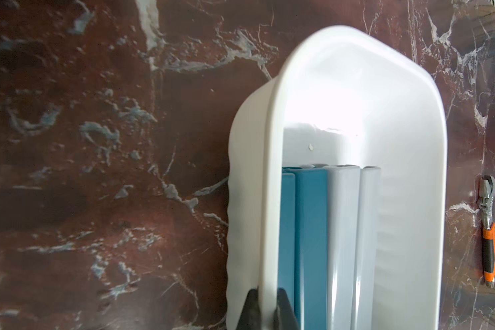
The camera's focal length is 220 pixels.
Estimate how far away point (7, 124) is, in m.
0.10
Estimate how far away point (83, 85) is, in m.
0.11
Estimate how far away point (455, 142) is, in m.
0.34
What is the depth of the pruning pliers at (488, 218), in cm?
39.4
